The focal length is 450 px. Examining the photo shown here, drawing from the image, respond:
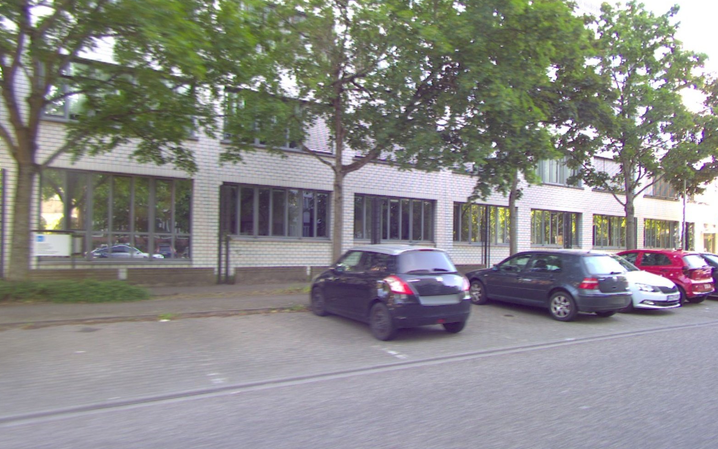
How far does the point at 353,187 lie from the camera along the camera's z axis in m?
19.8

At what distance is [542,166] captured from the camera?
26409 millimetres

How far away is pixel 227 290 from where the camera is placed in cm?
1147

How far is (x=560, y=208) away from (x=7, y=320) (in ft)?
87.3

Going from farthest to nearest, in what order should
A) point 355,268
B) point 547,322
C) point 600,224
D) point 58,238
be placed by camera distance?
point 600,224
point 58,238
point 547,322
point 355,268

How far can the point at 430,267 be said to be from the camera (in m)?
7.32

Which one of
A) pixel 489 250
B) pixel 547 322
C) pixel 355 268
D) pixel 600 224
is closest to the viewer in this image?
pixel 355 268

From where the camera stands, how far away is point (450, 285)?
7.32m

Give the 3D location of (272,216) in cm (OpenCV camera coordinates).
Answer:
(-411, -33, 2152)

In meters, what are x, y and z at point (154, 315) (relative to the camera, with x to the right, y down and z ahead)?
(-3.85, 1.65, 8.49)

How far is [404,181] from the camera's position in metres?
21.1

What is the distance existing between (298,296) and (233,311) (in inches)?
79.8

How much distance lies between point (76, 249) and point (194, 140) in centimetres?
527

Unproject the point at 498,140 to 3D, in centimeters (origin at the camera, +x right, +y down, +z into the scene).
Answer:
(332, -191, 1073)

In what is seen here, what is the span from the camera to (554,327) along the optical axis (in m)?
8.28

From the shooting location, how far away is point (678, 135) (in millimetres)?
22517

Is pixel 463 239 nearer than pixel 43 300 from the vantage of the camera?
No

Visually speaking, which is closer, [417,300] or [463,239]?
[417,300]

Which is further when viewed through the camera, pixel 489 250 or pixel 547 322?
pixel 489 250

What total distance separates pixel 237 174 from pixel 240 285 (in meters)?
5.99

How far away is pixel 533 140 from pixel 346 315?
6358 millimetres

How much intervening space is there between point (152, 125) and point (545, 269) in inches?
476

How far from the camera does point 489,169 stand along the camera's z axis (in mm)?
12328
